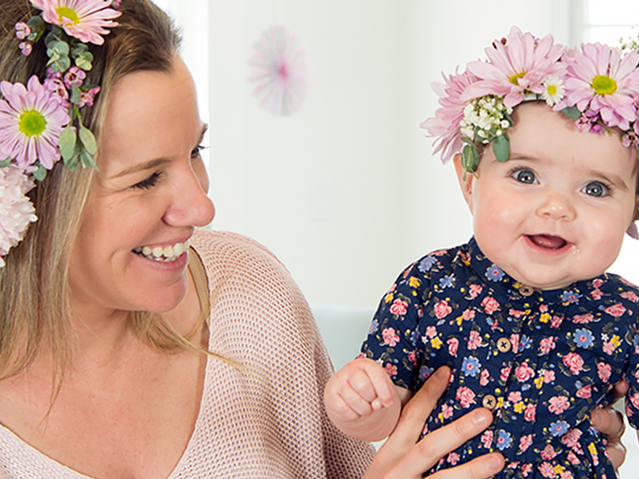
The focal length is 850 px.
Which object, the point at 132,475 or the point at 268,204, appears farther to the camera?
the point at 268,204

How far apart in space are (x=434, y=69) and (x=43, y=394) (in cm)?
356

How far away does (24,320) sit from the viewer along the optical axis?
1327mm

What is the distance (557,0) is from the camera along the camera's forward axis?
153 inches

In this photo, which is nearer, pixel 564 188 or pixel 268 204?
pixel 564 188

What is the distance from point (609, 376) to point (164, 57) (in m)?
0.81

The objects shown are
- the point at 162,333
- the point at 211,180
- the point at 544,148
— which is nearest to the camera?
the point at 544,148

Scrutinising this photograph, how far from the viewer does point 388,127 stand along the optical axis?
481 cm

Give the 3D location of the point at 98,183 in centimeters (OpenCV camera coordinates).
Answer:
(-32, -8, 123)

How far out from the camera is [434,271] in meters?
1.32

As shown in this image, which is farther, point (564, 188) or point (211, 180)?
point (211, 180)

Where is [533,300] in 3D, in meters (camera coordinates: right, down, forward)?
(0.32, 0.09, 1.27)

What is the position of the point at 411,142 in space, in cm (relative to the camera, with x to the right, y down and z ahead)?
(52, -55, 480)

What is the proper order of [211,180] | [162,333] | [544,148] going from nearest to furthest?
[544,148]
[162,333]
[211,180]

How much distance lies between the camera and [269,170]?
182 inches

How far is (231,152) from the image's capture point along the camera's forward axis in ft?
14.9

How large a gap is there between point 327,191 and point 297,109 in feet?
1.59

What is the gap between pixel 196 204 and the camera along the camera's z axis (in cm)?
125

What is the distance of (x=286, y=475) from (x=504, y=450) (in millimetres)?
391

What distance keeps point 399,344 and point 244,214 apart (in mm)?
3339

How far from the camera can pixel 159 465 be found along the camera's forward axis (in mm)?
1349

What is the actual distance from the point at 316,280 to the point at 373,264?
350 mm

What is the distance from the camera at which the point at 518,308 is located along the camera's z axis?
4.16 ft
